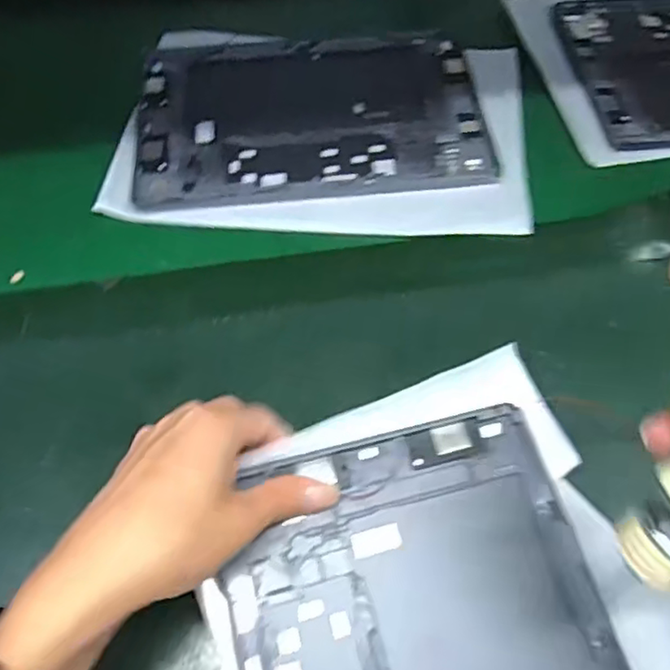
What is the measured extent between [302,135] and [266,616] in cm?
32.8

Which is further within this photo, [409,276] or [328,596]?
[409,276]

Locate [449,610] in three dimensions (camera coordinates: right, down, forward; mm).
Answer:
(53, 128, 297)

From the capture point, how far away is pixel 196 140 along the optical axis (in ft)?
1.522

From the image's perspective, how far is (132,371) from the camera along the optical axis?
1.182ft

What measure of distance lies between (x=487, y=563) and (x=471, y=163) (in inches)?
10.72

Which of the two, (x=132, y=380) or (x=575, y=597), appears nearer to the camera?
(x=575, y=597)

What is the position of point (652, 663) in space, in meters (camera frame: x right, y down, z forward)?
(0.141, 0.146, 0.283)

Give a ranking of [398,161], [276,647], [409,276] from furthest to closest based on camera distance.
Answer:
[398,161] > [409,276] > [276,647]

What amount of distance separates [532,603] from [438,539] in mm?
51

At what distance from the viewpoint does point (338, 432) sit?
32.2cm

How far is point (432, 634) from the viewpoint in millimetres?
292

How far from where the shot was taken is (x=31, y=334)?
37.1 centimetres

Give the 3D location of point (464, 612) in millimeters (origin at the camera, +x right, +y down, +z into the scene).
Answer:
(60, 129, 297)

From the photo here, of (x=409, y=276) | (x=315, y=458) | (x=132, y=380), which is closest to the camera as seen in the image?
(x=315, y=458)

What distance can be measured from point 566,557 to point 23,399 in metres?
0.294

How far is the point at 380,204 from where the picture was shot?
42.6 centimetres

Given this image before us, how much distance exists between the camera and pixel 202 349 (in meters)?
0.370

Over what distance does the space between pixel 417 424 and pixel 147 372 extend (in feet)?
0.505

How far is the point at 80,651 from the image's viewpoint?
0.750ft

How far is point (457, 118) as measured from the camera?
1.548ft

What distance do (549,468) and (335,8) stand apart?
1.725ft

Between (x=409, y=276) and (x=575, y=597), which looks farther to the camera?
(x=409, y=276)
